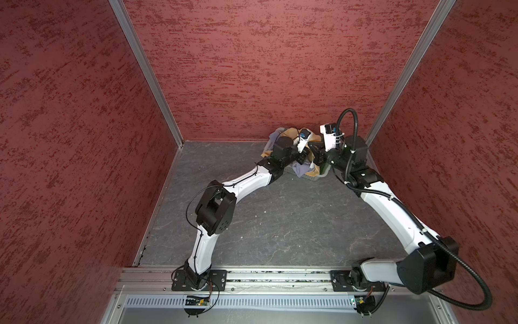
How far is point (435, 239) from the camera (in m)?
0.42
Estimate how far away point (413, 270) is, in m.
0.43
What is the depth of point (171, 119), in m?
1.12
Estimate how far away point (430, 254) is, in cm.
39.7
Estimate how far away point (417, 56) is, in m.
0.86
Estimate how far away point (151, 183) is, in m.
0.98
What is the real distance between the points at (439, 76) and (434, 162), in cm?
34.2
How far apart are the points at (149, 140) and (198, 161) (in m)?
0.28
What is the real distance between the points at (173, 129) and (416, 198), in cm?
132.5
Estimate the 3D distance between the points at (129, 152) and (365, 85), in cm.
114.6
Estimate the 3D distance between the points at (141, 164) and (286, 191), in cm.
70.0
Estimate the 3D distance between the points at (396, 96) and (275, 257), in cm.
99.3
